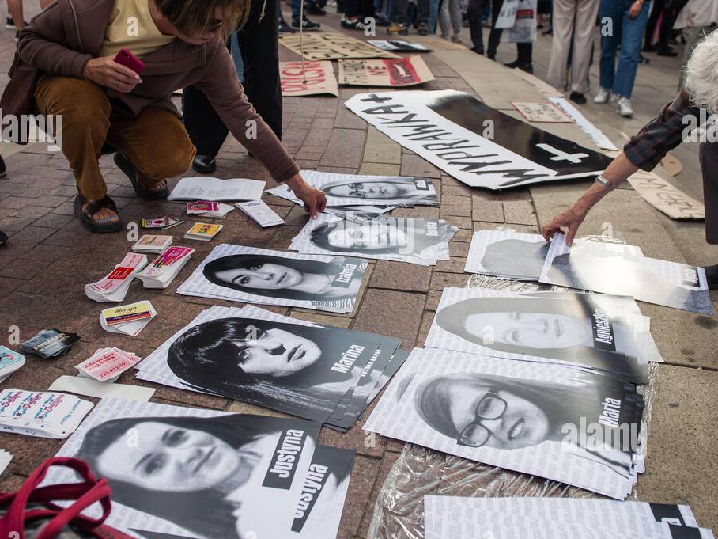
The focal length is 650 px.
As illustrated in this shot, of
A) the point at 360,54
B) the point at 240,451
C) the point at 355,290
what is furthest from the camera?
the point at 360,54

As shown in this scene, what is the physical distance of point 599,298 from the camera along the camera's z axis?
80.1 inches

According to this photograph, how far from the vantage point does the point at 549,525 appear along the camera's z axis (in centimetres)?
125

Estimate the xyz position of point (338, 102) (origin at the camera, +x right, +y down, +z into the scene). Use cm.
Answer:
(-13, -109, 421)

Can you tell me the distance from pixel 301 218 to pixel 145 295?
0.77 metres

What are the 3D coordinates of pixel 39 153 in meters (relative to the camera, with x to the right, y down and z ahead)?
(-1.64, -0.60, 3.35)

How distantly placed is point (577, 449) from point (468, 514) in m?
0.32

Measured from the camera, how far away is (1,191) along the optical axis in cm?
287

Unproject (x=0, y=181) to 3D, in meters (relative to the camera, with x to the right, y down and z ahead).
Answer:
(-1.63, -0.40, 2.98)

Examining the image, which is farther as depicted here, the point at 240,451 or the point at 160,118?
the point at 160,118

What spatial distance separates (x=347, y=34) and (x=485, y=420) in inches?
225

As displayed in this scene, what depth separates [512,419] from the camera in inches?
60.0

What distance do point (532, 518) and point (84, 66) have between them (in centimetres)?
199

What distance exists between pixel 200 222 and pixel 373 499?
1.60 m

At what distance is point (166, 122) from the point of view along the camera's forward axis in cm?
260

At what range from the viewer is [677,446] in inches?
58.1

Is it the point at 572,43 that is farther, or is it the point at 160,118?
the point at 572,43

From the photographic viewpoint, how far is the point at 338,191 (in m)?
2.86

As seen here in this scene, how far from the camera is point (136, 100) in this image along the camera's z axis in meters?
2.48

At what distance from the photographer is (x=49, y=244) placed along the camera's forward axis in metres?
2.41

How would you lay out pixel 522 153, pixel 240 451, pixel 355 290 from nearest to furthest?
pixel 240 451
pixel 355 290
pixel 522 153

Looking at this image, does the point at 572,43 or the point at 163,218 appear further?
the point at 572,43

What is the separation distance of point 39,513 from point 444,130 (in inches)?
122
